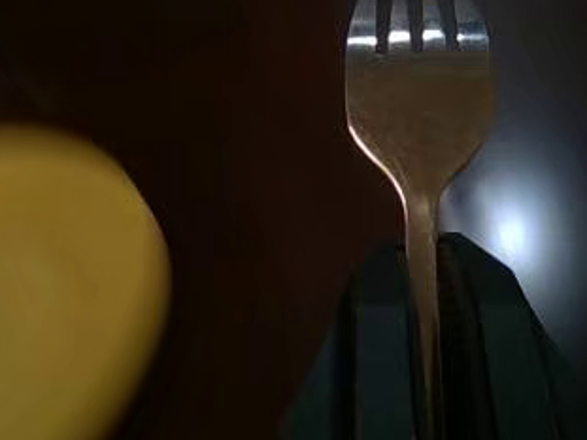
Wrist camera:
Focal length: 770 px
- Who's farther from the camera here, the spot at pixel (x=514, y=439) or the silver fork at (x=419, y=80)? Answer in a sentence.
- The silver fork at (x=419, y=80) is the farther one.
- Work out how far the spot at pixel (x=427, y=57) is from the camera's viewpoint. Measure in centimeters. Tell me briefly.
- Depth: 13.3 centimetres.
- Give me the range from the camera to the spot at pixel (x=123, y=225). Measure in centimeters. Answer in a sentence.
- Its depth is about 25.6 centimetres.
- how far is it the spot at pixel (x=535, y=352) to the silver fork at (x=419, y=80)
Measure in centimeters. Tell me briefly.
- Straight line: 6.3 centimetres.
- I'd like the distance from the camera to the spot at pixel (x=117, y=391). Measure in centimeters. Answer in a sentence.
- Its depth is about 20.5 centimetres.
- hey which is further back, the spot at pixel (x=459, y=87) or the spot at pixel (x=535, y=352)
Answer in a sentence.
- It would be the spot at pixel (x=459, y=87).
- Work out how far the spot at pixel (x=399, y=8) is from the camera's viewpoint. Measure in centimeters. Answer in a sentence.
- Its depth is about 14.6 centimetres.
